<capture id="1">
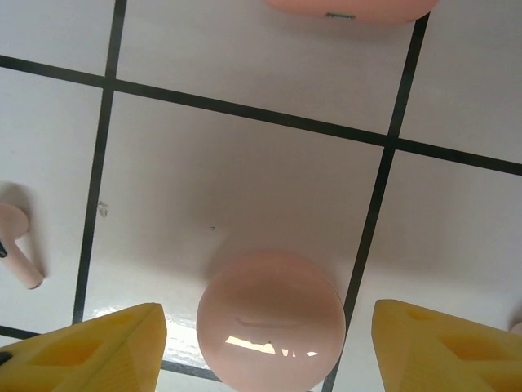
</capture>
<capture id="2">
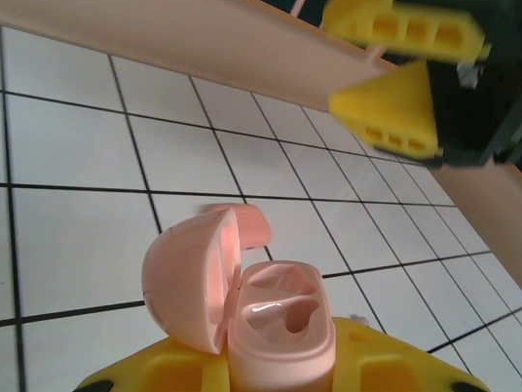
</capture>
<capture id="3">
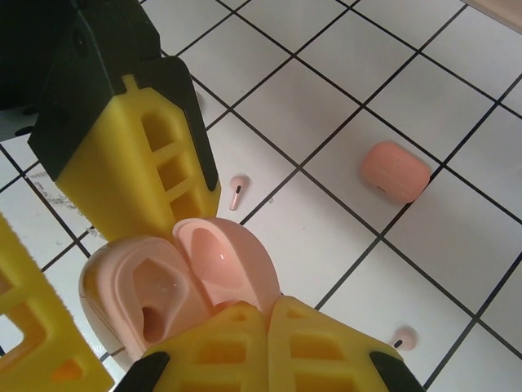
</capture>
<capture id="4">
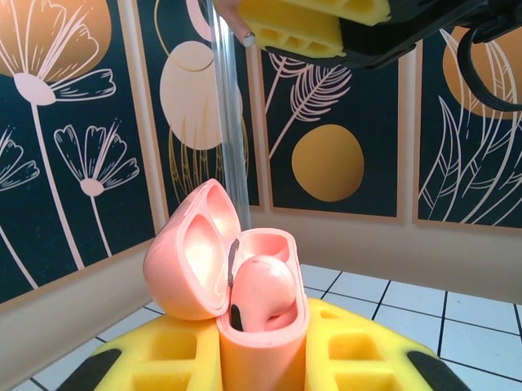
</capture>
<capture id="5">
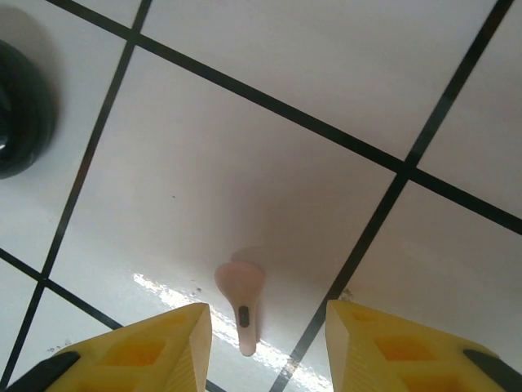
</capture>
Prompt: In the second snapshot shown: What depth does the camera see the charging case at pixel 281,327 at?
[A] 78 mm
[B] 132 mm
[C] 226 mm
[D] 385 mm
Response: A

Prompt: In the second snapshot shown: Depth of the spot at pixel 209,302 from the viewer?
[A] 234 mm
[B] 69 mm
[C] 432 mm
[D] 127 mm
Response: B

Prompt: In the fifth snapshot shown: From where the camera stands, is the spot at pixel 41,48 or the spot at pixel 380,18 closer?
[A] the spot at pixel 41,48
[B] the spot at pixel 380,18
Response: B

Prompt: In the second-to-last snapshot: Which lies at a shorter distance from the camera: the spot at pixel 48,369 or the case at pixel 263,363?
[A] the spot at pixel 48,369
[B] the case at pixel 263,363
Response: B

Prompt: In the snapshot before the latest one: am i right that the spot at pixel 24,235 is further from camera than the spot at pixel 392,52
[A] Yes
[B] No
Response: A

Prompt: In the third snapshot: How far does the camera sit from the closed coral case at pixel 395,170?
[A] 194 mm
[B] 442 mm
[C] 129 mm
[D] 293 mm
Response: D

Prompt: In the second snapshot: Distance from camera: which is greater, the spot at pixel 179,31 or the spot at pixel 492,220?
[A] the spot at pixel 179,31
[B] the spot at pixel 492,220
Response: B

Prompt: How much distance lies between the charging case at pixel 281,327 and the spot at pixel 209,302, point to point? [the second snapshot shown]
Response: 17 mm

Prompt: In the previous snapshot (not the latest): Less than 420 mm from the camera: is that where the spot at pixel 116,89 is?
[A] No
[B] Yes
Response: A

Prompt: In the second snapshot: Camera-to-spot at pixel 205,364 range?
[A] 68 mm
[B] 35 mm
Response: A

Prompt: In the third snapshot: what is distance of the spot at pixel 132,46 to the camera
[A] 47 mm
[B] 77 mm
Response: B

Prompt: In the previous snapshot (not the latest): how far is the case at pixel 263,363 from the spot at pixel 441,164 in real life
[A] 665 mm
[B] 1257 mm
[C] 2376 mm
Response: A

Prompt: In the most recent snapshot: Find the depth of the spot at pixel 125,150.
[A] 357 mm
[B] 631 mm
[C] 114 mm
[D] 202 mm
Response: C

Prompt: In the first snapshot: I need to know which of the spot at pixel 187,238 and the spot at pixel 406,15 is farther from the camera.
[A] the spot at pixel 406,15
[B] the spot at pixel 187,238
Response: B

